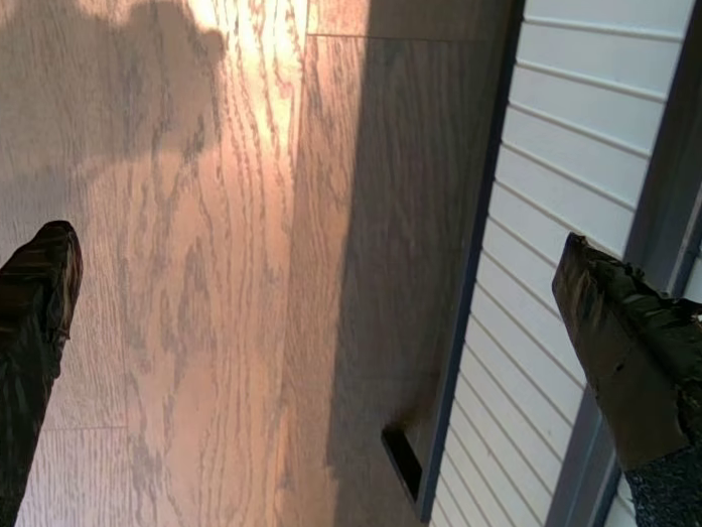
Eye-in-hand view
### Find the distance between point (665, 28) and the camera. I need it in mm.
246

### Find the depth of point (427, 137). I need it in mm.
485

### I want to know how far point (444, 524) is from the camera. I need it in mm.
442

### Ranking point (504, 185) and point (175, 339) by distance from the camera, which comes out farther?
point (175, 339)

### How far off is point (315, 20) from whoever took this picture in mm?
434

